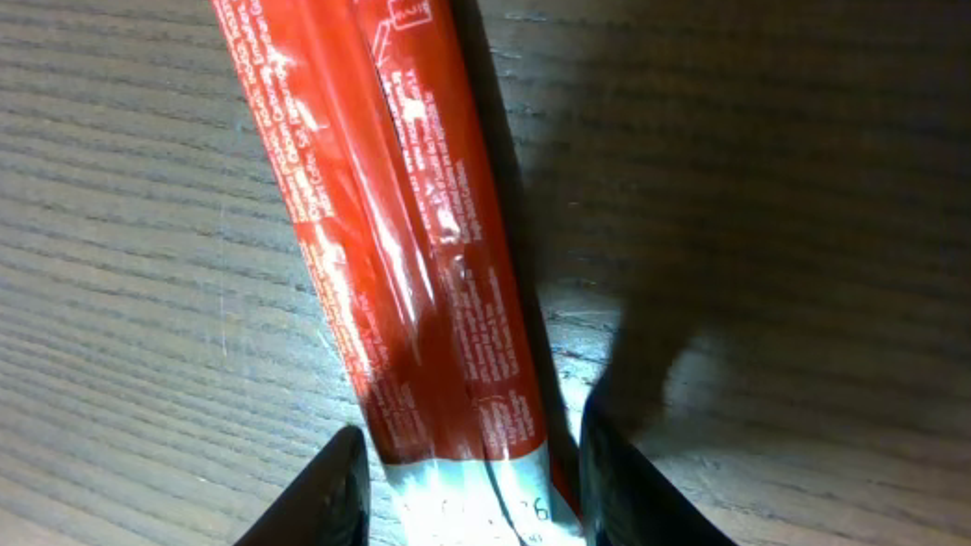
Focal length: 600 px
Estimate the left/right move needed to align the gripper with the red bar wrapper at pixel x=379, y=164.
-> Left by 1.0 centimetres
